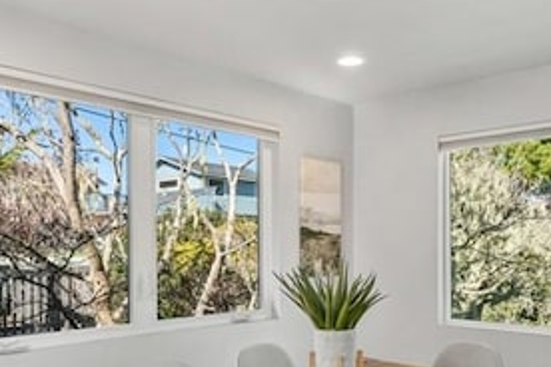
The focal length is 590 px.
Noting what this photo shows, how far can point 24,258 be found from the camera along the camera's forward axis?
2752mm

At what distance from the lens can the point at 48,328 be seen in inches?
109

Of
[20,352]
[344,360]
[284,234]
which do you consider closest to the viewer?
[344,360]

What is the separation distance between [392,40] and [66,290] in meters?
2.01

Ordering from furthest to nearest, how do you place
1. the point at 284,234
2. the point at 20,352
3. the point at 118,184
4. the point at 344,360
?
1. the point at 284,234
2. the point at 118,184
3. the point at 20,352
4. the point at 344,360

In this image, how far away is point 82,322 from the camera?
288 centimetres

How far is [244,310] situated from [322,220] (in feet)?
2.75

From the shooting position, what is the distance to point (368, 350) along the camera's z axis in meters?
4.04

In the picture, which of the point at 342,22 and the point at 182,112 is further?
the point at 182,112

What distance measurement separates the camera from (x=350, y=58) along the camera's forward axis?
328cm

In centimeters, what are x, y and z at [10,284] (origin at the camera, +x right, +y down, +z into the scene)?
(-117, 46, 268)

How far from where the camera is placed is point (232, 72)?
356 cm

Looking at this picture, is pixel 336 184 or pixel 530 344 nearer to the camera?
pixel 530 344

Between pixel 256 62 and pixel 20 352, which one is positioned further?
pixel 256 62

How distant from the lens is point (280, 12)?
268 centimetres

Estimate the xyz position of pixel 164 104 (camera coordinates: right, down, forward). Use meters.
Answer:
(-0.57, -0.40, 3.21)

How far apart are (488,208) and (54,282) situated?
101 inches

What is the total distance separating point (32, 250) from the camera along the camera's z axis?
9.12ft

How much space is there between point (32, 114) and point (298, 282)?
1.51 metres

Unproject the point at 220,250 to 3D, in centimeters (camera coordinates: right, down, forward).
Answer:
(-32, 41, 353)

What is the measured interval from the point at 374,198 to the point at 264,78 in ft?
3.82

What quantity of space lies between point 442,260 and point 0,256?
255 cm

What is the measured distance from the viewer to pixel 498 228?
141 inches
